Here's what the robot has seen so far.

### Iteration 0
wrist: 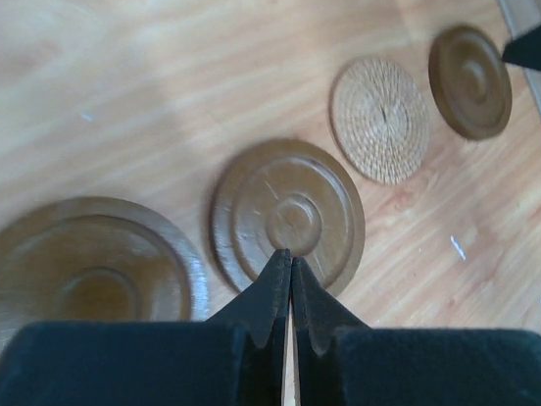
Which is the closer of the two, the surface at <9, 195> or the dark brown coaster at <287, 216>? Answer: the surface at <9, 195>
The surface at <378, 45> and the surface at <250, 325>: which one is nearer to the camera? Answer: the surface at <250, 325>

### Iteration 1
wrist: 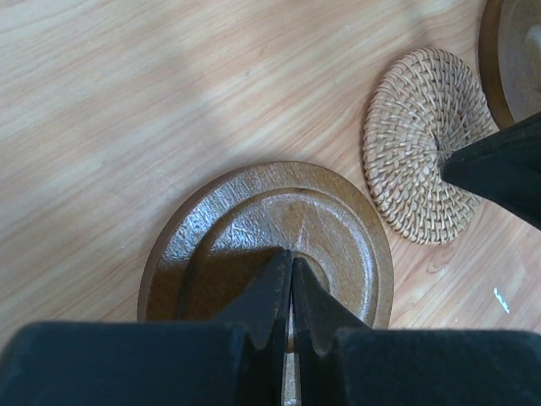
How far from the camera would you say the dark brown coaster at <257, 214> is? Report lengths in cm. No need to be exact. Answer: approx. 14 centimeters

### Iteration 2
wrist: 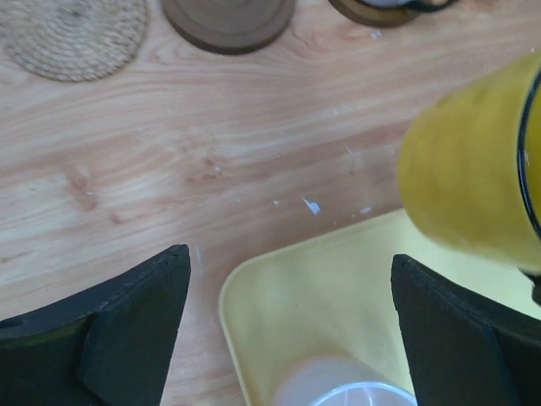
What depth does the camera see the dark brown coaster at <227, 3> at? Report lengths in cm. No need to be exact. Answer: approx. 31 centimeters

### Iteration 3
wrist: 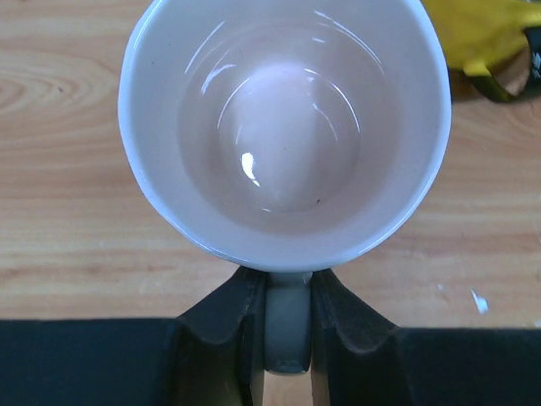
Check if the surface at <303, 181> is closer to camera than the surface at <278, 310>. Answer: no
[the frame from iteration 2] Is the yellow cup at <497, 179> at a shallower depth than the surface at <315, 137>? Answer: yes
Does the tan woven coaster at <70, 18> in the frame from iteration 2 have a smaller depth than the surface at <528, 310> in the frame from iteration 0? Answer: yes
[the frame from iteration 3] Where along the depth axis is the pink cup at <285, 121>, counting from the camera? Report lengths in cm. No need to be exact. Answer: approx. 14 centimeters
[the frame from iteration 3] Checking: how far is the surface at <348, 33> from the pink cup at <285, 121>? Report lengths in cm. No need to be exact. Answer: approx. 4 centimeters
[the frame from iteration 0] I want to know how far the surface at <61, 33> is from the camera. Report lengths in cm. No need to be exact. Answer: approx. 20 centimeters
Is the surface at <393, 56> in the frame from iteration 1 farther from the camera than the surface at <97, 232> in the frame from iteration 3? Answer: no
